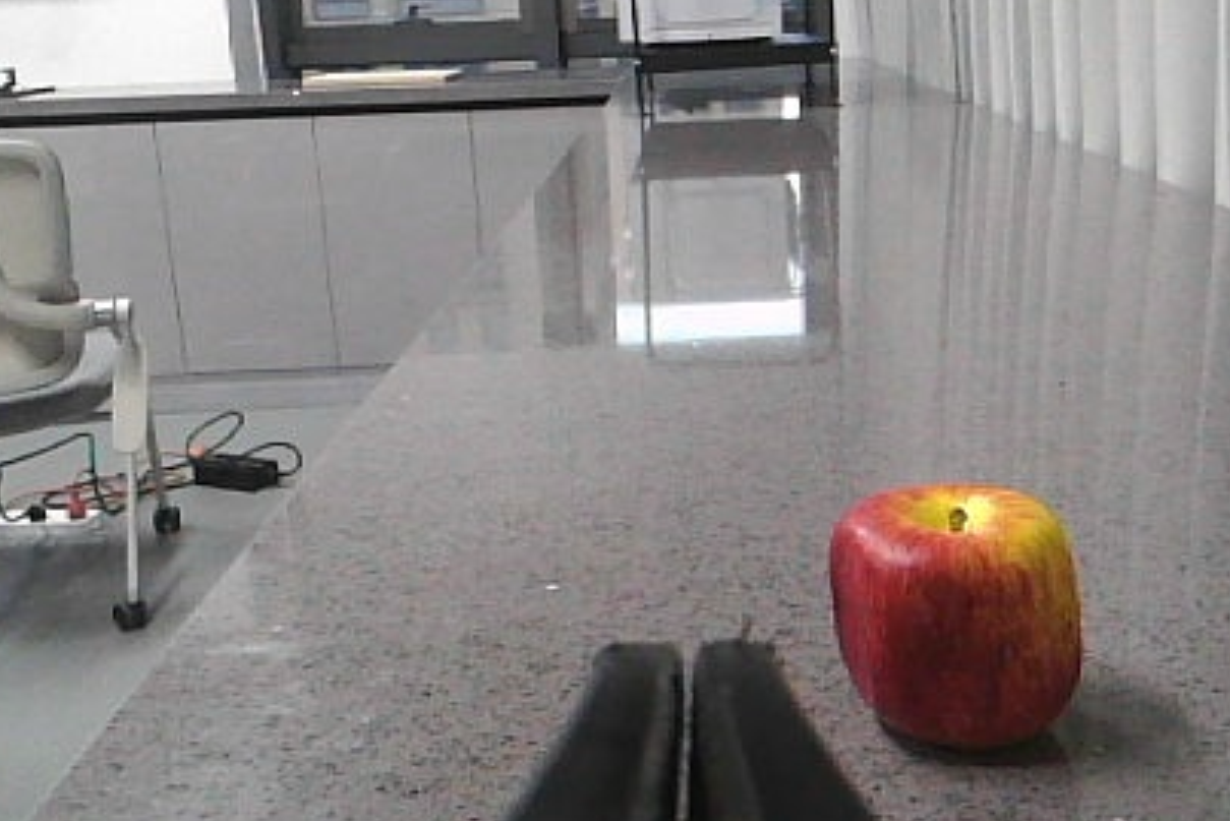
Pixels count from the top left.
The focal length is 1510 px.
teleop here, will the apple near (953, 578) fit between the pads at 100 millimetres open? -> Yes
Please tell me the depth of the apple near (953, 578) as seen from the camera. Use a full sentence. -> The depth of the apple near (953, 578) is 0.395 metres.
